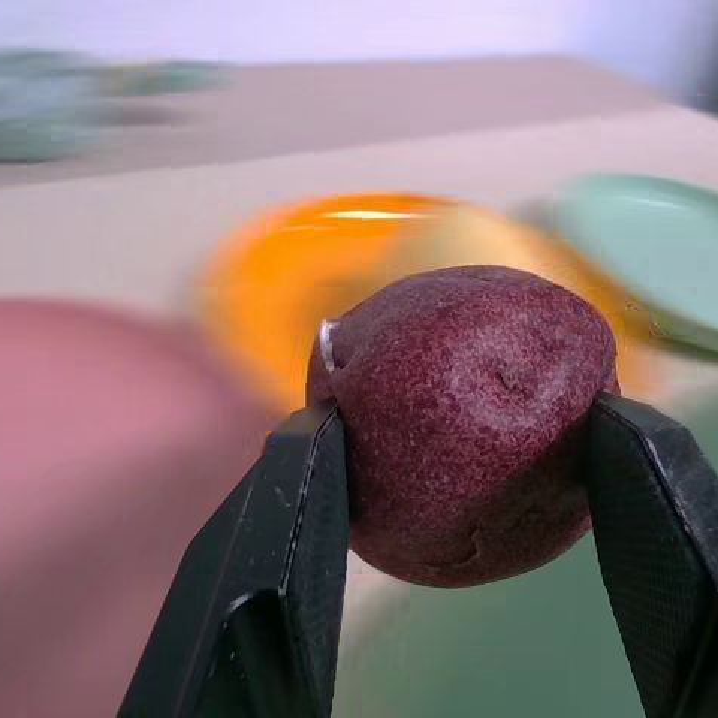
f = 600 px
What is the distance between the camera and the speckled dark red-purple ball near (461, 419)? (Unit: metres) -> ~0.087 m
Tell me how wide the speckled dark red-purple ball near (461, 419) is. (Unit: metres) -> ~0.047 m
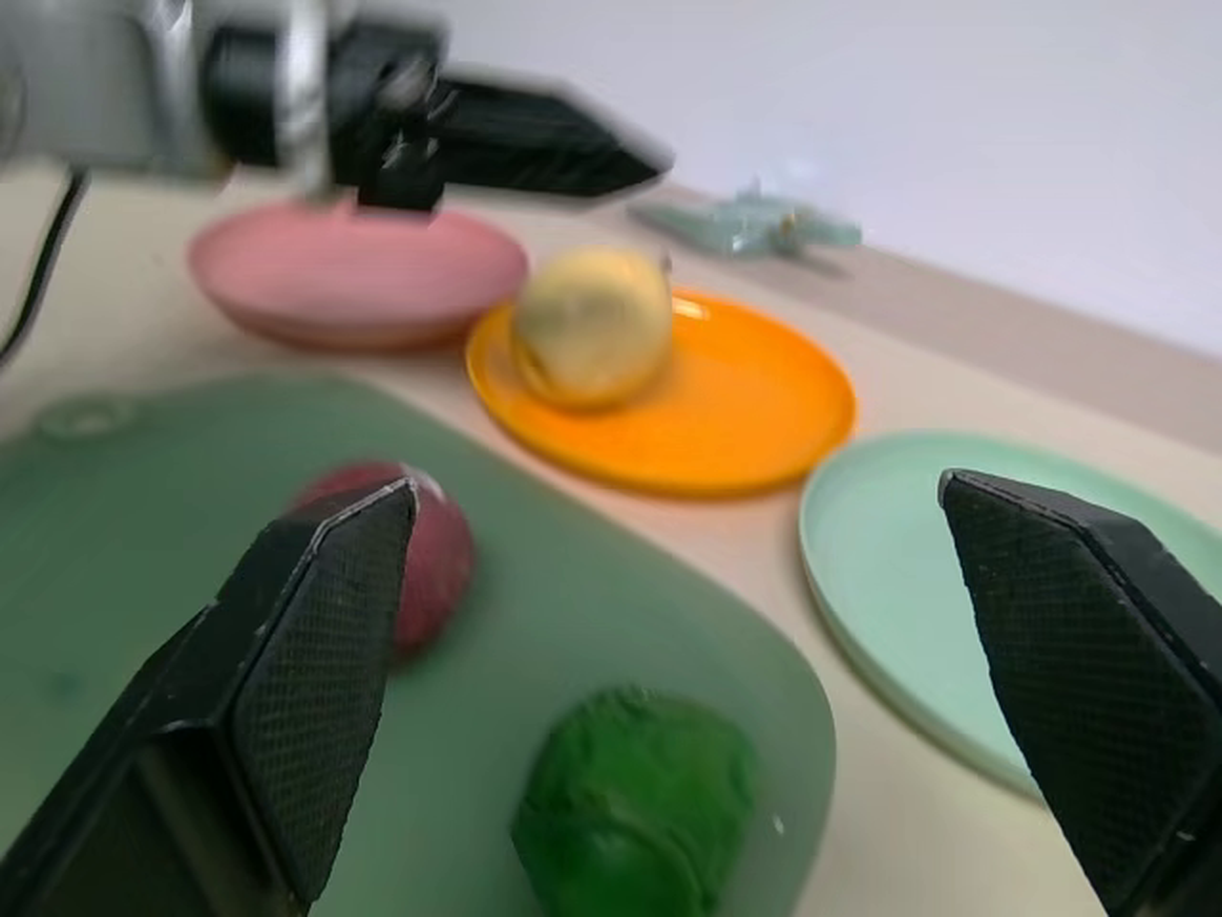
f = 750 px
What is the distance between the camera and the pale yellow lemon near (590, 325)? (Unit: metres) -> ~0.327 m
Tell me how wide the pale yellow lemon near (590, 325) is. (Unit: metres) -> ~0.072 m
